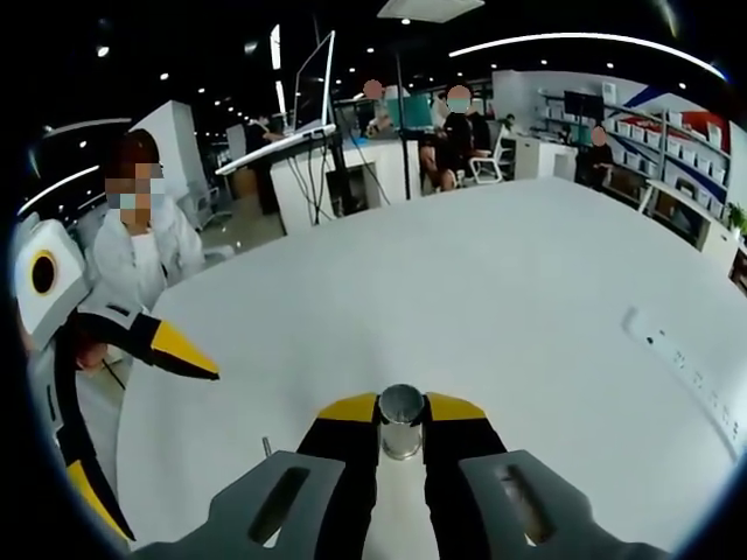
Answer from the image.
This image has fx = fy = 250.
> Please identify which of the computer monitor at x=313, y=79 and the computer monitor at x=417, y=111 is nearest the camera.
computer monitor at x=313, y=79
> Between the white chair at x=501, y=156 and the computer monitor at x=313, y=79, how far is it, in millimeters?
3288
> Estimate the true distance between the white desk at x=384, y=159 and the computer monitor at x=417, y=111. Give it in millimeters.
515
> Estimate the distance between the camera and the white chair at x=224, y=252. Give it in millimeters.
786
